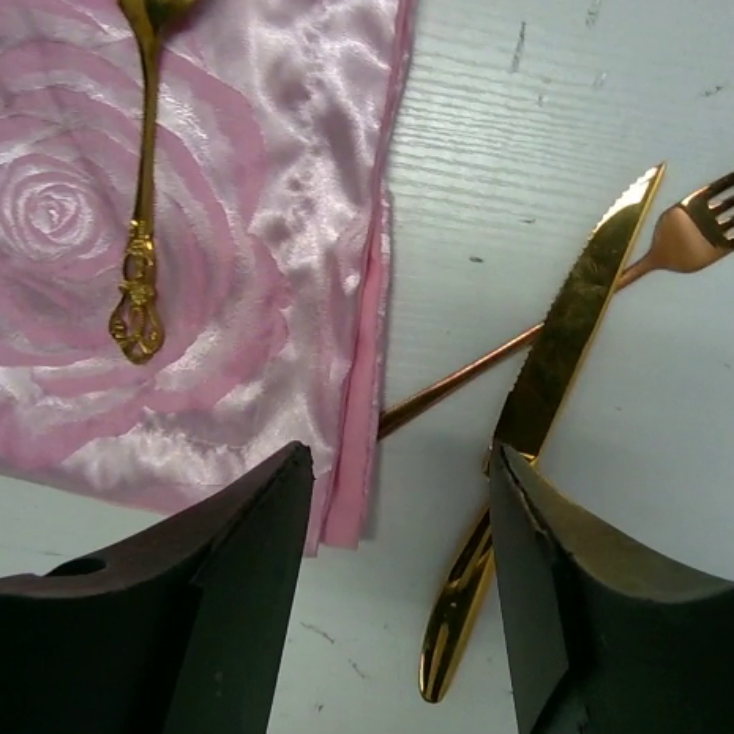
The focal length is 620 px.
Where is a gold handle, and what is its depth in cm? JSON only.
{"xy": [464, 587], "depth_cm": 24.0}
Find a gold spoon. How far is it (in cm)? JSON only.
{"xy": [134, 327], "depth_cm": 22.2}
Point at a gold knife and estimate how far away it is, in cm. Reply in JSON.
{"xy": [535, 401], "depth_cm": 21.9}
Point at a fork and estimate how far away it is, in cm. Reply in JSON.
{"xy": [700, 229], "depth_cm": 20.4}
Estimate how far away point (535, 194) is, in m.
0.207
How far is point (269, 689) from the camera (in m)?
0.110
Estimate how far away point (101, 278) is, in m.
0.219
